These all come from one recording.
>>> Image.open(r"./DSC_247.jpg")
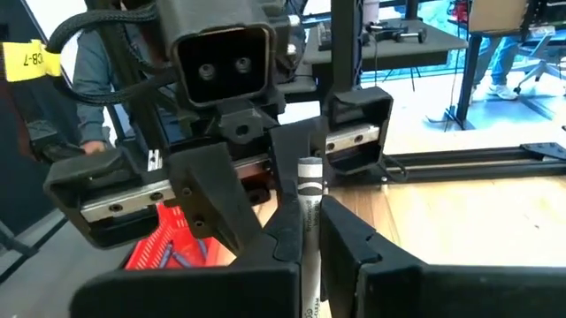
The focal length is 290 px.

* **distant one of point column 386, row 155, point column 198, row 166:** Point column 386, row 155
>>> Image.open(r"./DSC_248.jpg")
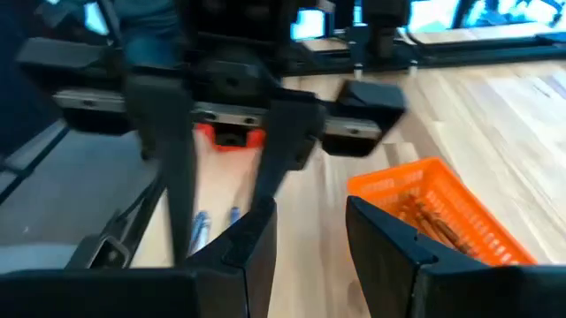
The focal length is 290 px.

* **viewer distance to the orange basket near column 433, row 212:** 32.4 centimetres
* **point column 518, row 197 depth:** 34.2 centimetres
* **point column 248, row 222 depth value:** 7.9 centimetres
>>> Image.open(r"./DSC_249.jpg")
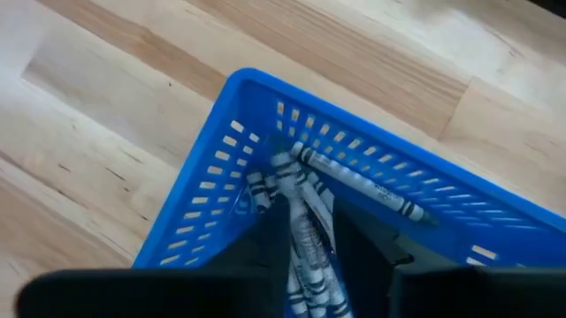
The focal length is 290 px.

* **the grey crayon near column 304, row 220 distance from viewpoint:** 14.9 centimetres
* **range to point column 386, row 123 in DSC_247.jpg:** 17.6 centimetres
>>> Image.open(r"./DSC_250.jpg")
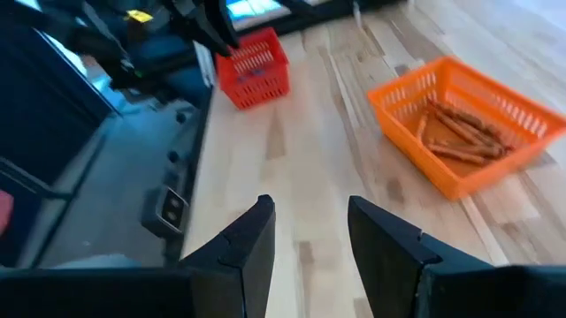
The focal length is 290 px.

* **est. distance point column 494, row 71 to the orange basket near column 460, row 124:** 12.1 centimetres
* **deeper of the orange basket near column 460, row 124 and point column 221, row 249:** The orange basket near column 460, row 124
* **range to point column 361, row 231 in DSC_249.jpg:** 7.5 centimetres
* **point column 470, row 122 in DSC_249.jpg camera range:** 16.3 centimetres
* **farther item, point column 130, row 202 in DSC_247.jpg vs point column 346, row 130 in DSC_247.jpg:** Point column 346, row 130 in DSC_247.jpg
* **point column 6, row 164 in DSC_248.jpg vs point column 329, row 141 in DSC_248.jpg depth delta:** 161.6 centimetres
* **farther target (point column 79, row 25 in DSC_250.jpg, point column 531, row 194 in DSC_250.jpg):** Point column 79, row 25 in DSC_250.jpg
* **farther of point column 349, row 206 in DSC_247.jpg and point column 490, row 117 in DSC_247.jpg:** Point column 490, row 117 in DSC_247.jpg
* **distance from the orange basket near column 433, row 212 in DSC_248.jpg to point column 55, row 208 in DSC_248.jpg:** 183.9 centimetres
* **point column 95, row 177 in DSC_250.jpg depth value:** 193.8 centimetres
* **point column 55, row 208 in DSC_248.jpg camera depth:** 149.9 centimetres
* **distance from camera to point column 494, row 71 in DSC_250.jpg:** 37.8 centimetres
